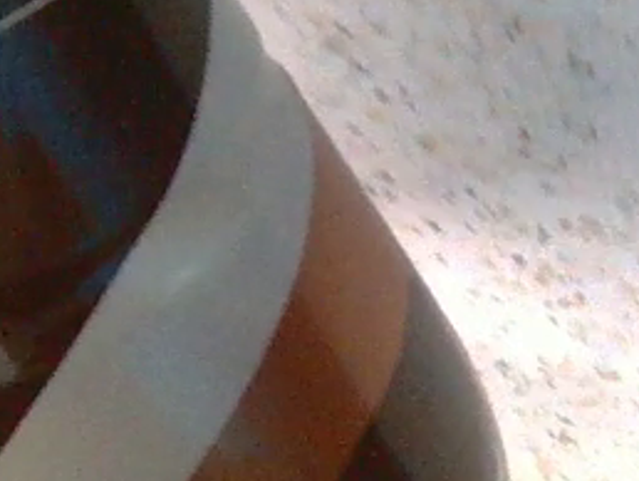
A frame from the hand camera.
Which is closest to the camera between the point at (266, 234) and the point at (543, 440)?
The point at (266, 234)
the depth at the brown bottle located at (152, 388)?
5.6cm
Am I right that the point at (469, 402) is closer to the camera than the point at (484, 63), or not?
Yes
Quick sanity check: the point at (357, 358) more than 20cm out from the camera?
No
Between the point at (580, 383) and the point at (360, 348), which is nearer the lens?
The point at (360, 348)
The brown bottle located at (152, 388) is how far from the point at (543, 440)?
17.8cm
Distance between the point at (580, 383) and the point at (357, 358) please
16.2cm
